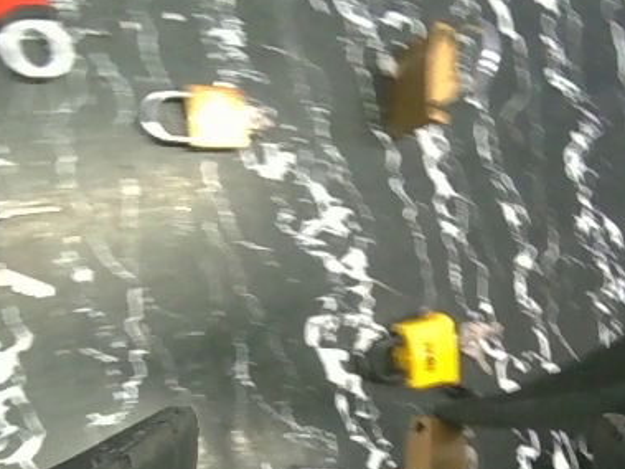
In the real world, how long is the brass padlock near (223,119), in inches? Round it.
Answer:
3
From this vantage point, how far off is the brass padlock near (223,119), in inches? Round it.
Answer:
17
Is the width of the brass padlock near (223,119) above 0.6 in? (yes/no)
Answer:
Yes.
